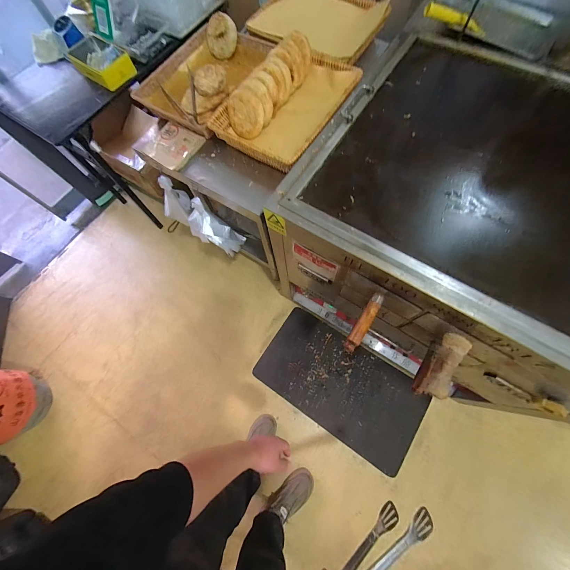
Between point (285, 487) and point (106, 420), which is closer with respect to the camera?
point (285, 487)

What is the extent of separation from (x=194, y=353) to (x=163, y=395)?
0.240 m

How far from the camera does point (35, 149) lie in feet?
4.334

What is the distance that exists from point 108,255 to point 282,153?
55.99 inches

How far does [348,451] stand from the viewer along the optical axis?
111.6 centimetres

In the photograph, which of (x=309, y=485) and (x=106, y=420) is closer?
(x=309, y=485)

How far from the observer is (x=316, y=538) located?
985 mm

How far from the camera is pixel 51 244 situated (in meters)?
1.678

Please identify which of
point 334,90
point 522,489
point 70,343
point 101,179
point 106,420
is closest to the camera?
point 334,90

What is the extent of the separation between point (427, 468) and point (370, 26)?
1.656m

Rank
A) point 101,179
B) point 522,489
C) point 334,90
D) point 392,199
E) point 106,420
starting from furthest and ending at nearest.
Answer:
point 101,179, point 106,420, point 522,489, point 334,90, point 392,199

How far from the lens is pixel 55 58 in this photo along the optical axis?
3.650 feet

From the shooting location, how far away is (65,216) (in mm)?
1672

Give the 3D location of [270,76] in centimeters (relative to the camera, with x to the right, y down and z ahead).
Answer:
(-4.0, -56.2, 69.7)

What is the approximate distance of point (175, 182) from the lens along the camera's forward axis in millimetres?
866

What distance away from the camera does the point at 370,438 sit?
3.731ft

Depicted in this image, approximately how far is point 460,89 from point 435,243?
0.571m

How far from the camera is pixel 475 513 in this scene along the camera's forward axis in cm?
99.5

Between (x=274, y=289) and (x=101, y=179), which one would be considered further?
(x=101, y=179)

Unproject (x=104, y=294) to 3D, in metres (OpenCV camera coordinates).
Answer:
(-1.060, 0.056, 1.521)

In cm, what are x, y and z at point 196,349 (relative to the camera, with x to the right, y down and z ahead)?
(-46.1, 33.5, 133.9)

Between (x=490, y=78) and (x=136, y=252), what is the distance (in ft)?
5.842

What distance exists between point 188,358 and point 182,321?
0.689 feet
